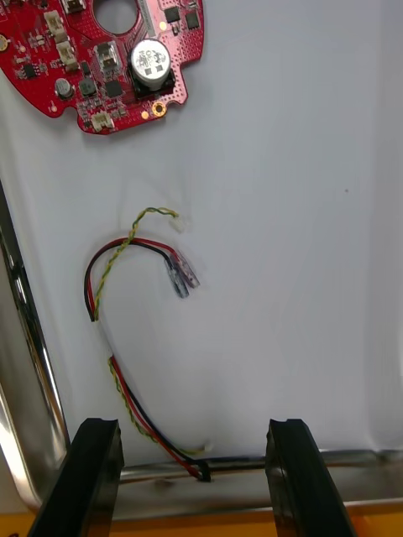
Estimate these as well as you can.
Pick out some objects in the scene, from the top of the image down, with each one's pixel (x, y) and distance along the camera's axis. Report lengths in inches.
- red circuit board: [48, 52]; 5.4 in
- metal tray: [282, 158]; 6.4 in
- wire cable harness: [180, 272]; 7.0 in

